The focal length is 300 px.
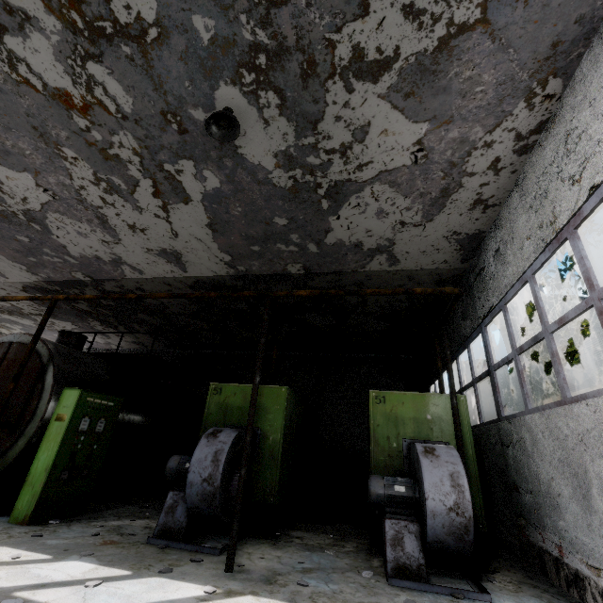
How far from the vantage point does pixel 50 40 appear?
4586 mm

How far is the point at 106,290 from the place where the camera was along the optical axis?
41.0 ft

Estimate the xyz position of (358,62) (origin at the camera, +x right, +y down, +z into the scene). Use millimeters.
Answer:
(855, -3583, 4523)

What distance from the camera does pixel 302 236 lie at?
27.2 ft

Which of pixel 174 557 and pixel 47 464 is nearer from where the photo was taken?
pixel 174 557

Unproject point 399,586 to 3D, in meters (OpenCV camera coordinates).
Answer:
(1.41, 4.10, 4.33)

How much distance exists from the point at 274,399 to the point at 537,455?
5.25 meters

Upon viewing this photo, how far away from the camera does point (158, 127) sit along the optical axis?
18.8 feet

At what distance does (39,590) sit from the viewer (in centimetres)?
338

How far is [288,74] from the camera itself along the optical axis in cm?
475

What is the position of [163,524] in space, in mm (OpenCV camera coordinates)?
(-2488, 4016, 5434)

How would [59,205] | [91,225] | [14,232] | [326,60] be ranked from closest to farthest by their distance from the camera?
[326,60] → [59,205] → [91,225] → [14,232]

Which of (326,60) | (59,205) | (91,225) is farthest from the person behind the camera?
(91,225)

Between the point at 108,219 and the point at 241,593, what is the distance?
28.7 feet

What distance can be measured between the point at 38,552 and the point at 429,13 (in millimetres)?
9264

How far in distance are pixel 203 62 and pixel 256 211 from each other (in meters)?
3.25

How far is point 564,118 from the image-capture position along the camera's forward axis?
15.2ft

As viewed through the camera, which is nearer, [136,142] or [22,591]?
[22,591]

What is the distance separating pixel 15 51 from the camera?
15.6 feet

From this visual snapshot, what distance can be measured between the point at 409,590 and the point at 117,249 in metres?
10.8

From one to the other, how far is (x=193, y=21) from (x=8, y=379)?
828cm

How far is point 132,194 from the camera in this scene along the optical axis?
7391 millimetres

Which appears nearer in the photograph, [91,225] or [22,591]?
[22,591]
